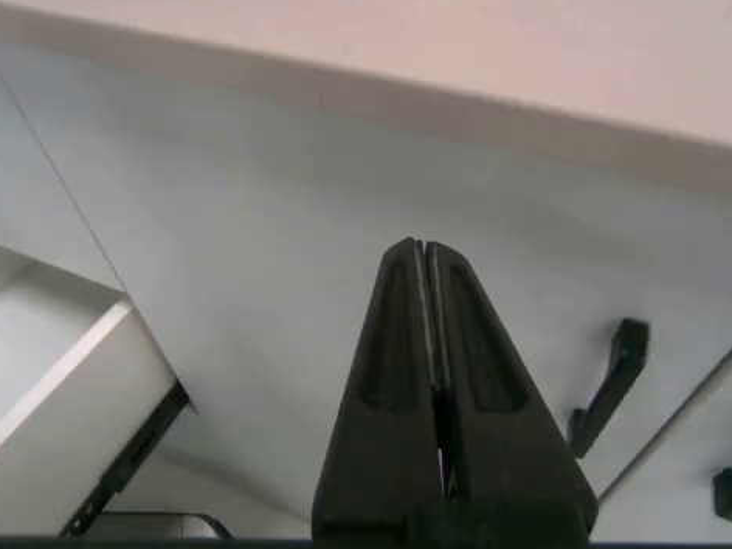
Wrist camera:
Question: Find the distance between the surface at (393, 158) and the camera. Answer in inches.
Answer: The depth is 8 inches.

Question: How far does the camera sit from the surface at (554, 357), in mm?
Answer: The surface at (554, 357) sits about 246 millimeters away.

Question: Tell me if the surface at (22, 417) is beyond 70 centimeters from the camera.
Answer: Nope

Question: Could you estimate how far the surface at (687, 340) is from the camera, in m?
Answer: It's 0.20 meters away.

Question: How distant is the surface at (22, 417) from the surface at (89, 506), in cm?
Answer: About 14 centimeters apart.

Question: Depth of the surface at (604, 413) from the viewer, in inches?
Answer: About 9 inches.

